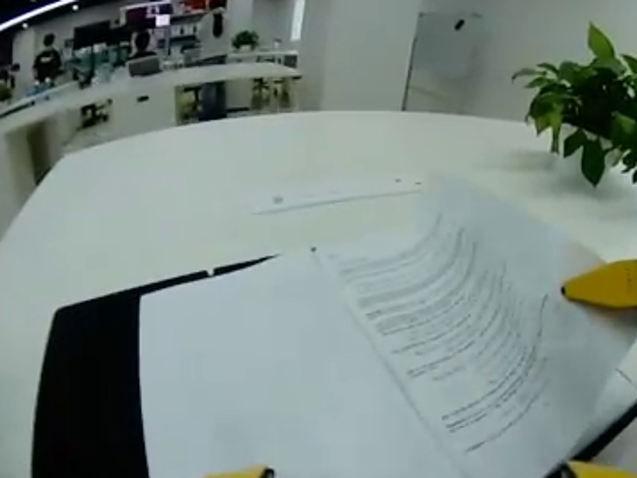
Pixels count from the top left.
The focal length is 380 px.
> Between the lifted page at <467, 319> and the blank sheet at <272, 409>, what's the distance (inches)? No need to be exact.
7 inches
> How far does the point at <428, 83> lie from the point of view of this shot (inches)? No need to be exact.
132 inches
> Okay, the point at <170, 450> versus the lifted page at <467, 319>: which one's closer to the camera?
the point at <170, 450>
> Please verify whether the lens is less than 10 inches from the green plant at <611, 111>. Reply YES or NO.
NO
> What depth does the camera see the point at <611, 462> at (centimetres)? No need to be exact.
17 centimetres
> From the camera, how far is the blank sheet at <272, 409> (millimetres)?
236 millimetres
